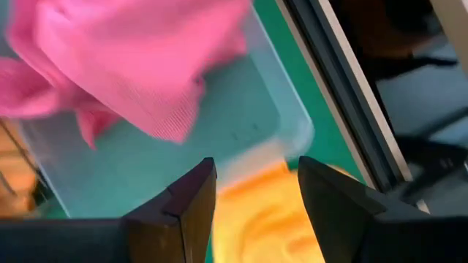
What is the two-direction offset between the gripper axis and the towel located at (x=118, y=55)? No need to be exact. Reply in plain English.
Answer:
It needs 7 cm left and 5 cm up.
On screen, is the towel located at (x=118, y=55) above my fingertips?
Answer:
Yes.
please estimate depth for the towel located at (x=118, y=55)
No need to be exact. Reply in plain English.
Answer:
Roughly 13 cm.
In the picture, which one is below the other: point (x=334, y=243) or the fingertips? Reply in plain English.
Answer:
In the picture, point (x=334, y=243) is below the fingertips.
